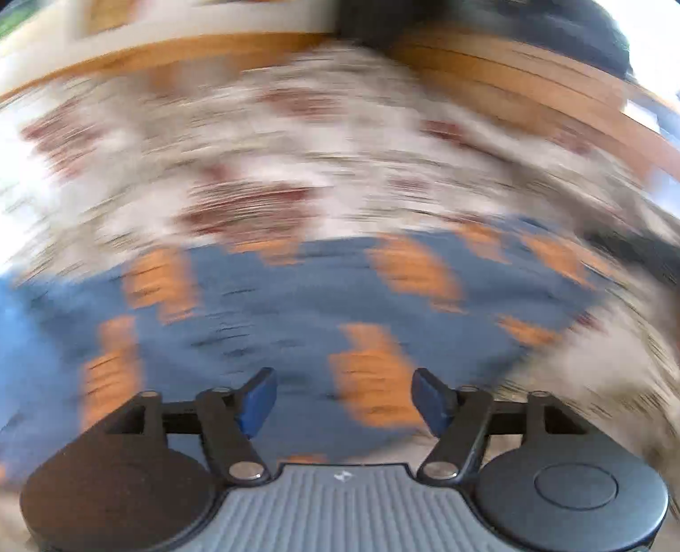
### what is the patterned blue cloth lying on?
it's lying on a pale floral cover that looks like a bedspread.

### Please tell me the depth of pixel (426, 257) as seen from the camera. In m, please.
It's 0.281 m away.

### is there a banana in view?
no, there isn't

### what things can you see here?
a blue cloth with orange shapes, a pale floral cover, a wooden frame and the gripper

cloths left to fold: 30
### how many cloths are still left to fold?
30 cloths

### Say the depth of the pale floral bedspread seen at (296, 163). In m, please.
About 0.436 m.

